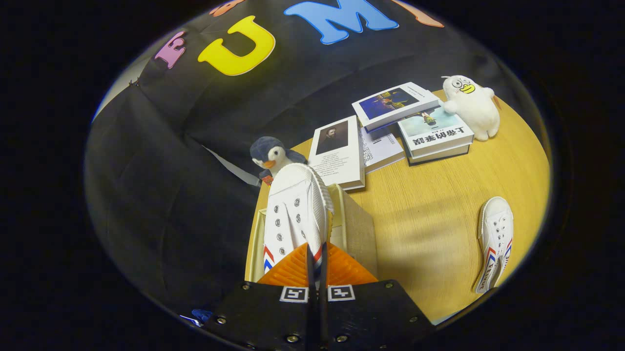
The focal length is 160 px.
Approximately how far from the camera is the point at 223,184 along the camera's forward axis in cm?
90.2

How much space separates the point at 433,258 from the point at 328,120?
73.4cm

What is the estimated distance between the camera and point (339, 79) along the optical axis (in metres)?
0.52

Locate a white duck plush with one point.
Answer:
[471,105]

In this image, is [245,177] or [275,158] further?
[245,177]

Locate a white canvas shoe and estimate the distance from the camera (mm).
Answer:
(293, 209), 147 mm

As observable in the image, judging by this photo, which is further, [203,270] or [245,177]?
[245,177]

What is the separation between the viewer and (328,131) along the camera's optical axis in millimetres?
532

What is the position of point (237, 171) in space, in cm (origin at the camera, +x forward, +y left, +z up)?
(102.1, 55.6, 8.3)

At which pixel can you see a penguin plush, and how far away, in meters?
[270, 156], 0.432 meters

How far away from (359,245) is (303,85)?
68.1 cm

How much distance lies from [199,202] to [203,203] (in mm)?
30

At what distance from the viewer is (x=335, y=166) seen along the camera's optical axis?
16.27 inches

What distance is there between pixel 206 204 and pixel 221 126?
0.52m

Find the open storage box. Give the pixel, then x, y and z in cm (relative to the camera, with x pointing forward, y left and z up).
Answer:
(356, 229), at (22.5, -5.9, -8.2)

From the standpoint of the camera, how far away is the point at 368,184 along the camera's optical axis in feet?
1.33

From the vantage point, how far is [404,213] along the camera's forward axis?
0.31 meters

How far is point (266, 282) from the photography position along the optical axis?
0.08 m

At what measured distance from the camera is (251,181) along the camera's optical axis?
1097 mm

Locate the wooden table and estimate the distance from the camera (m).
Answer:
[429,214], 0.268 m

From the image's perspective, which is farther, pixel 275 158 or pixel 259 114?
pixel 259 114

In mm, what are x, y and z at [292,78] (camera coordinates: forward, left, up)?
(529, 104, 491)
